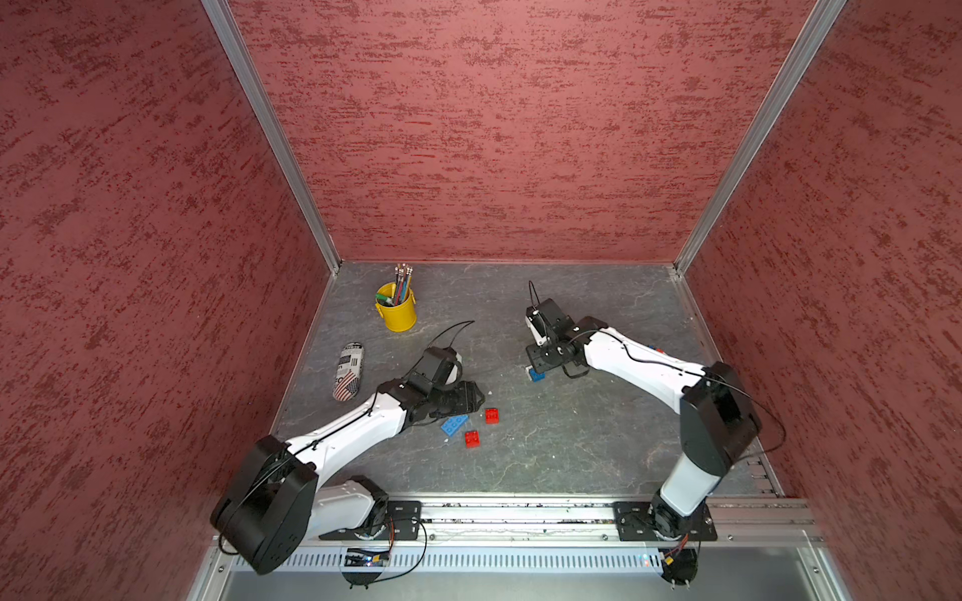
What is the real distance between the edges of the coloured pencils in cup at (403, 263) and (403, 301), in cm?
10.9
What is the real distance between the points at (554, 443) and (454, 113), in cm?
82.3
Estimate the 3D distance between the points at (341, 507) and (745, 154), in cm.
120.0
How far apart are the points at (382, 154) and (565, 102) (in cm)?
48.5
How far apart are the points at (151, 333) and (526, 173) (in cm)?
86.1
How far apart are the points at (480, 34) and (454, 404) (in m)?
0.769
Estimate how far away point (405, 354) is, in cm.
100.9
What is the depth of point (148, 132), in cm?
59.0
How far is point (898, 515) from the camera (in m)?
0.603
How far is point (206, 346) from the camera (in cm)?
70.9
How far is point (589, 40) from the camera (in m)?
0.757
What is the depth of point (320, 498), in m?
0.529
